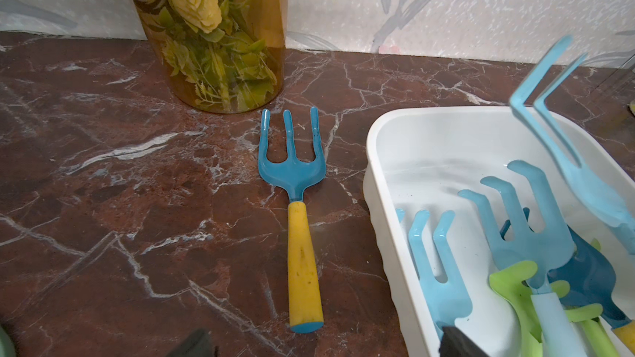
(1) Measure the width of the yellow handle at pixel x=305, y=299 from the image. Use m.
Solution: 0.022 metres
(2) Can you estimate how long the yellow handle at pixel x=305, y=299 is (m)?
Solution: 0.101 metres
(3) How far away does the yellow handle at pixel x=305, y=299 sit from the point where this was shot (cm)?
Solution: 18.3 centimetres
